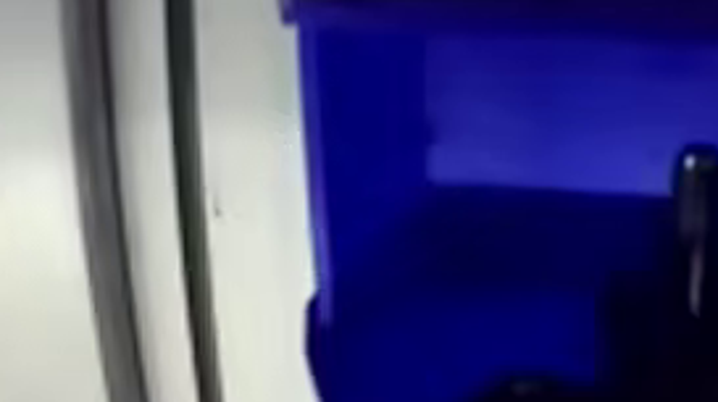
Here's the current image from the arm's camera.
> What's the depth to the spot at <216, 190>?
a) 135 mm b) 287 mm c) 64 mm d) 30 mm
b) 287 mm
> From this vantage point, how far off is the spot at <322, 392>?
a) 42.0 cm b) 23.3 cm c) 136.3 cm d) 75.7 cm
b) 23.3 cm
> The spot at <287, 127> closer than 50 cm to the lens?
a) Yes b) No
a) Yes
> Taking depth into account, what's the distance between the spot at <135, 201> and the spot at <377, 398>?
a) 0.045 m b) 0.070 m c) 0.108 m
c) 0.108 m
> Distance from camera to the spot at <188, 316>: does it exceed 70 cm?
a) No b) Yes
a) No
